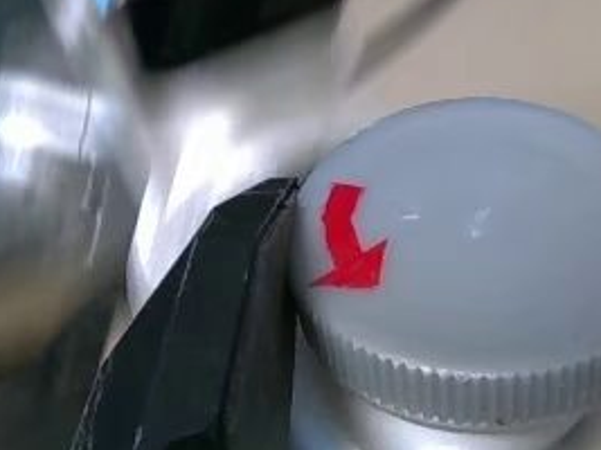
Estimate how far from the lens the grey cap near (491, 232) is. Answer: 0.112 m
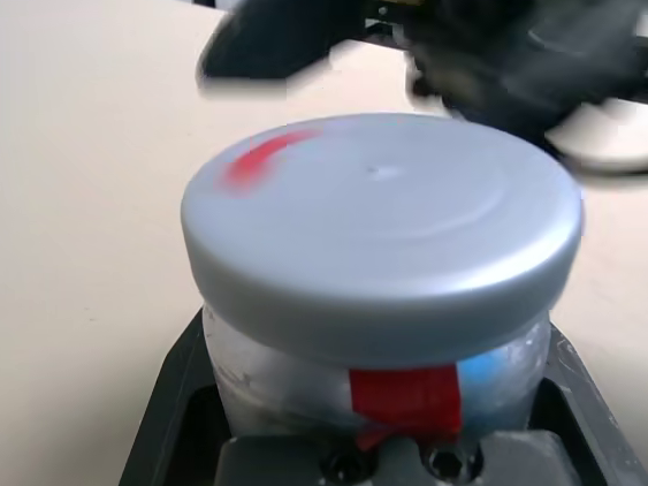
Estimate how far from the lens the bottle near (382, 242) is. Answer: 0.059 m
